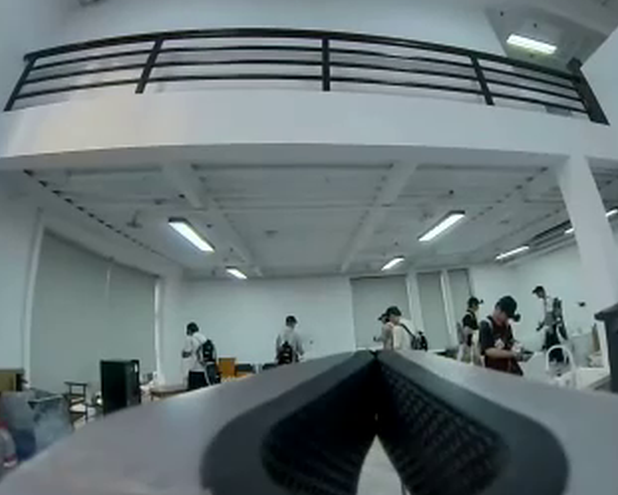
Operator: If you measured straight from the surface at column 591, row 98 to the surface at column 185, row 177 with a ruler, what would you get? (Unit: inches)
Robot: around 166.0 inches
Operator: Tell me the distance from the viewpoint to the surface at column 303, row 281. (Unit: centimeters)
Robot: around 627.1 centimeters
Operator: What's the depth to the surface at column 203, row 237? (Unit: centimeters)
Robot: around 346.4 centimeters
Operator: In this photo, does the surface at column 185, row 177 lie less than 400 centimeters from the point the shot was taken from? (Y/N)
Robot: Y
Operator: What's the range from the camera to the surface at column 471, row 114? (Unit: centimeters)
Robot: around 189.8 centimeters
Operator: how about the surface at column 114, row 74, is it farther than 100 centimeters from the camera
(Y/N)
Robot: Y
